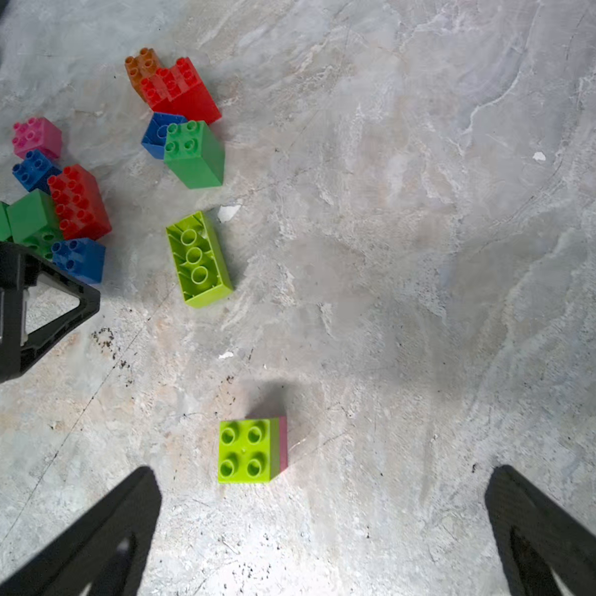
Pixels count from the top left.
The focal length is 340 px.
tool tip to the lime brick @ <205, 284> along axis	16.6 cm
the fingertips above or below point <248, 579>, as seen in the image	above
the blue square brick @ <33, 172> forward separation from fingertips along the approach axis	26.4 cm
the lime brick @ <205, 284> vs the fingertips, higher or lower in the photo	higher
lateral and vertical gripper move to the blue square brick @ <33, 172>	left: 26.8 cm / up: 4.3 cm
